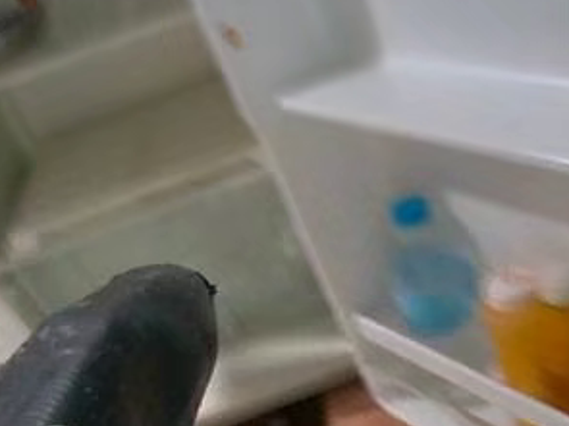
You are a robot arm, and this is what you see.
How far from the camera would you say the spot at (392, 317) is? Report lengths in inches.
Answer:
Roughly 26.5 inches.
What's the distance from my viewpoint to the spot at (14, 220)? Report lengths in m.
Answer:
That's 0.884 metres.
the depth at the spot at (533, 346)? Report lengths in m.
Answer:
Its depth is about 0.539 metres.
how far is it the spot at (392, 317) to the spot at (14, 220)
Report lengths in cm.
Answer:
My estimate is 43.9 centimetres.
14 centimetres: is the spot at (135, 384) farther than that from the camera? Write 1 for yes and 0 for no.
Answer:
0
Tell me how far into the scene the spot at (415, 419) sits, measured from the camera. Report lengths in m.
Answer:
Around 0.722 metres.
